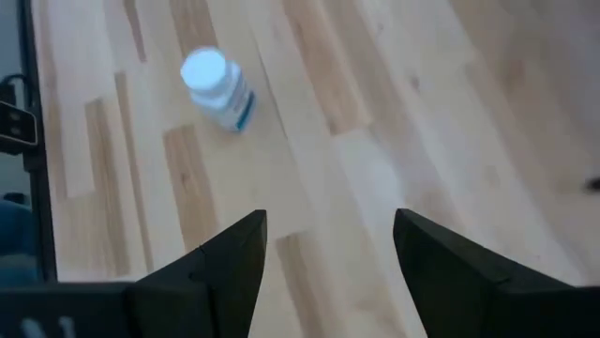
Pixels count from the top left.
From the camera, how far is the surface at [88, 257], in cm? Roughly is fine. 31 centimeters
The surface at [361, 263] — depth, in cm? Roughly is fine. 28 centimeters
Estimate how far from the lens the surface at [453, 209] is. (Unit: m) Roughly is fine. 0.28 meters
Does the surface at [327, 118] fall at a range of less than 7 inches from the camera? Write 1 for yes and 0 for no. 0
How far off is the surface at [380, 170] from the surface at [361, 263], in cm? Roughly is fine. 9 centimeters
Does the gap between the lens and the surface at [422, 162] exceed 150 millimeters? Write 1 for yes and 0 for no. 1
